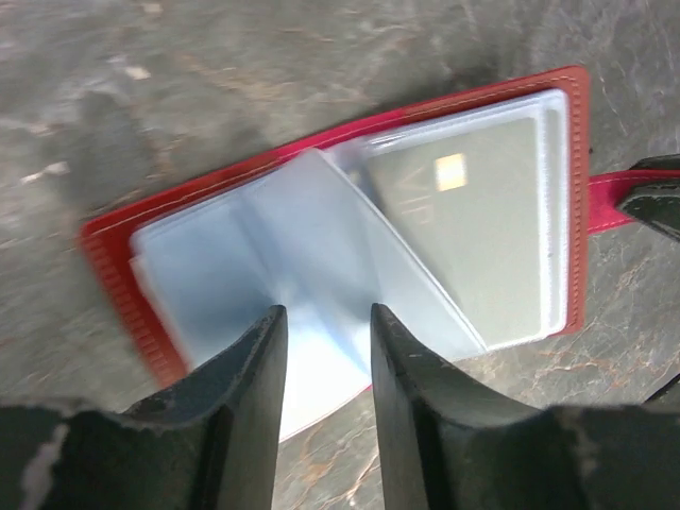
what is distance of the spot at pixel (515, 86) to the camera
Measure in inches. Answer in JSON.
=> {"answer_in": 5.6}
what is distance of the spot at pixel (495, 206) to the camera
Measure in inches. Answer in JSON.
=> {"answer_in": 5.9}
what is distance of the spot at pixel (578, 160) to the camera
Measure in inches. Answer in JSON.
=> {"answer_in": 6.0}
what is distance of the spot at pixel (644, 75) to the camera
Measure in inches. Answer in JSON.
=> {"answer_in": 7.9}
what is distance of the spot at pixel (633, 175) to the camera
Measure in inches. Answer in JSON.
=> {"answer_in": 6.2}
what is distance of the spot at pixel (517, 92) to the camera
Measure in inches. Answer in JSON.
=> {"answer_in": 5.7}
